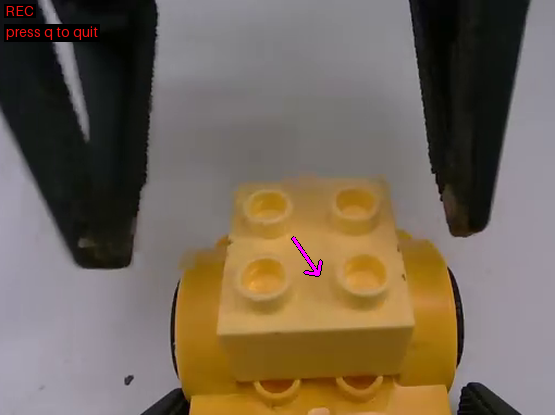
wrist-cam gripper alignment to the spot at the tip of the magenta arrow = left: 0.002 m and up: 0.036 m
